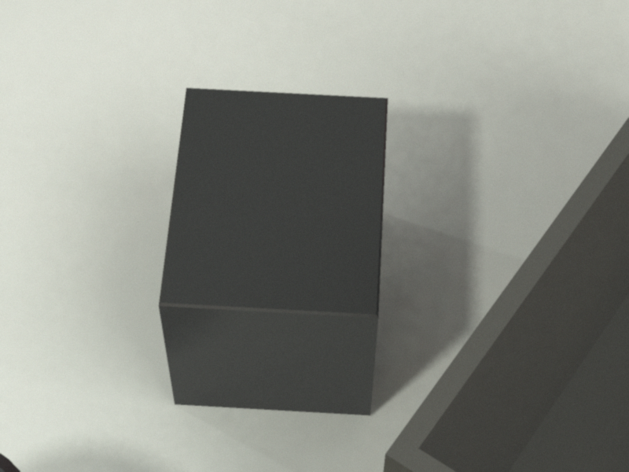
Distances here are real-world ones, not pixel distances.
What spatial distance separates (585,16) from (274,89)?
139 mm

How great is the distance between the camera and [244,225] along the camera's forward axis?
0.54 metres

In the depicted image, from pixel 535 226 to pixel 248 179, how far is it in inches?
5.42

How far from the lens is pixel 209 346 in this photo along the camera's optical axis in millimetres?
542

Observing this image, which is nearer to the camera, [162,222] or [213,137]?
[213,137]

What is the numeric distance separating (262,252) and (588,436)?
5.62 inches

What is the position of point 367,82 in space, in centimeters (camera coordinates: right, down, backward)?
(2.2, -6.4, -66.3)

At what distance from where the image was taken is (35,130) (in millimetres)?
649

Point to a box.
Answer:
(275, 251)

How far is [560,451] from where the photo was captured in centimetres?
57.2

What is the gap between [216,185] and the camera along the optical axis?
544 mm

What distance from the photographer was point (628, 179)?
0.46m

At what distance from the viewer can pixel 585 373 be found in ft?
1.93

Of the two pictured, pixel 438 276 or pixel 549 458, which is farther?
pixel 438 276

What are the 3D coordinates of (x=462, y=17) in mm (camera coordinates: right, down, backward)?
(64, -94, -681)

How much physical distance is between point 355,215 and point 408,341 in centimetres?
8.0

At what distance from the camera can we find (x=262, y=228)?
21.05 inches

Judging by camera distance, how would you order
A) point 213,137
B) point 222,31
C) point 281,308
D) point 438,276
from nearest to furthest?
1. point 281,308
2. point 213,137
3. point 438,276
4. point 222,31
